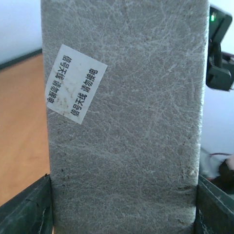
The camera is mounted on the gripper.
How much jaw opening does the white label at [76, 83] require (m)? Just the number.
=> 0.02
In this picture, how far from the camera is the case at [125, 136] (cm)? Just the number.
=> 7
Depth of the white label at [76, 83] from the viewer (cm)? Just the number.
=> 7
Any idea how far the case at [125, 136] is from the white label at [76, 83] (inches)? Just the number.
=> 1
